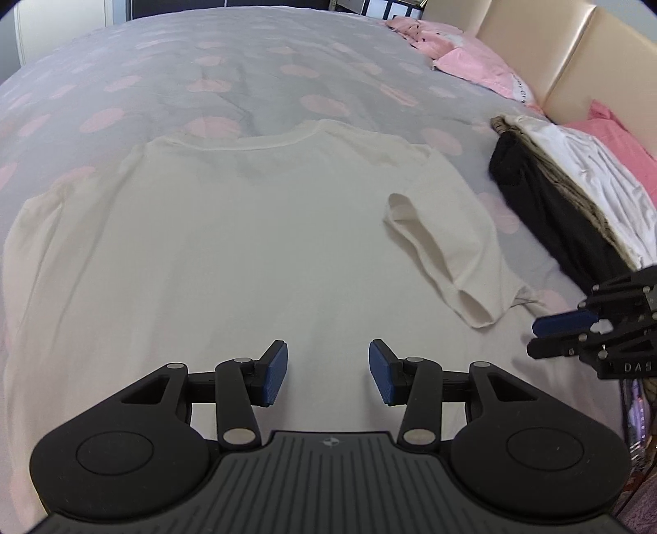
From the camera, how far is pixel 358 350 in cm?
20.9

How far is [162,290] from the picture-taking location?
20.0 cm

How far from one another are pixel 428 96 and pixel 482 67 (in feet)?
1.54

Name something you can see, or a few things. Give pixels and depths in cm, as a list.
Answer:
- dotted bed [255, 74]: 43.7 cm
- cream T-shirt [230, 246]: 23.4 cm

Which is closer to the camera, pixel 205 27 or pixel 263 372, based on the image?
pixel 263 372

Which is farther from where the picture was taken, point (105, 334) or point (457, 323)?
point (457, 323)

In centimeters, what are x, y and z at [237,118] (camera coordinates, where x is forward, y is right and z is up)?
(34.1, -11.7, 19.9)

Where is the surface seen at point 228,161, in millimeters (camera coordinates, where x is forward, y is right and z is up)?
(289, -104, 117)

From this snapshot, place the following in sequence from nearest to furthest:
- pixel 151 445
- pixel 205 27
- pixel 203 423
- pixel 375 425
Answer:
pixel 151 445 < pixel 203 423 < pixel 375 425 < pixel 205 27

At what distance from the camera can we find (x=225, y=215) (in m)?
0.25

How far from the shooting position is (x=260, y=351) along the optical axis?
194mm

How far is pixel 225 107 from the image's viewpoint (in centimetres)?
35.2

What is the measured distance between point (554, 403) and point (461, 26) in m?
1.57

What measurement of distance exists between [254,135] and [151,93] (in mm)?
226

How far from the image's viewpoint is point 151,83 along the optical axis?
0.38 metres

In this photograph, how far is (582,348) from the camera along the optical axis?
0.15m

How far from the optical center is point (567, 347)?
162 mm

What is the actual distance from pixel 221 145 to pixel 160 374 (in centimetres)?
28.8
